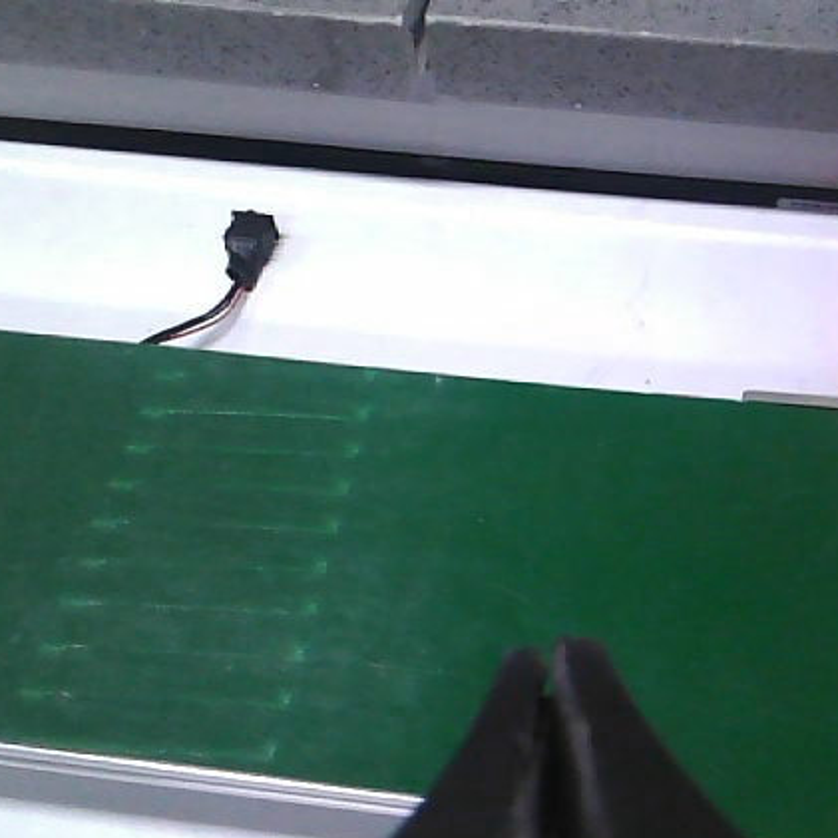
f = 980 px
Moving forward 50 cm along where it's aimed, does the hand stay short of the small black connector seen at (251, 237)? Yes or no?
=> no
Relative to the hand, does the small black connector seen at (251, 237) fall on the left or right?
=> left
